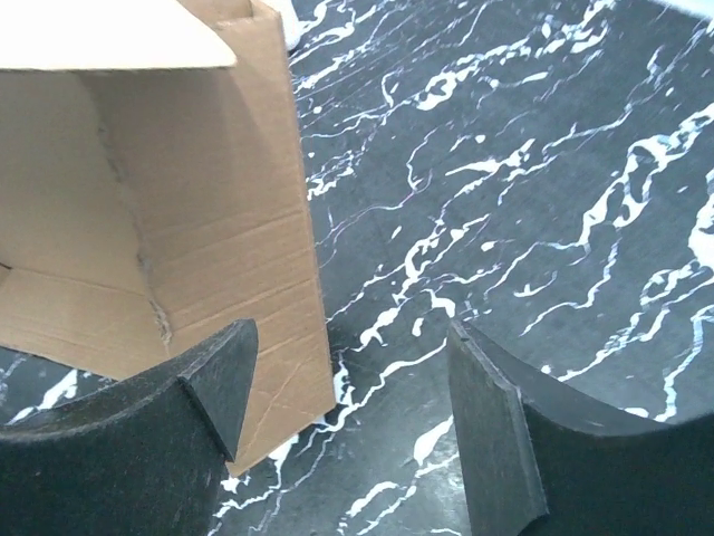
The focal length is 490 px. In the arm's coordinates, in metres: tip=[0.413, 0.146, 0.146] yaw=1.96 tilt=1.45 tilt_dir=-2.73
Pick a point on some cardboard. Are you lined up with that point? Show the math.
Cardboard: pixel (71, 270)
Where the gripper would land if it went straight down: (402, 435)
Gap right in the picture ~ -0.234 m
Gap up in the picture ~ 0.126 m
Picture right, in the arm's axes = (cos(yaw), sin(yaw)) = (cos(1.96), sin(1.96)) = (-0.379, 0.925)
Picture up, in the arm's axes = (-sin(yaw), cos(yaw)) = (-0.925, -0.379)
Move = gap right * picture right + gap up * picture up = -0.234 * (-0.379, 0.925) + 0.126 * (-0.925, -0.379) = (-0.028, -0.264) m
Goal = tip + move = (0.413, 0.146) + (-0.028, -0.264) = (0.385, -0.118) m
Distance to move = sqrt((-0.028)**2 + (-0.264)**2) = 0.265 m
Lined up (within 0.02 m)? 0.265 >= 0.02, so no
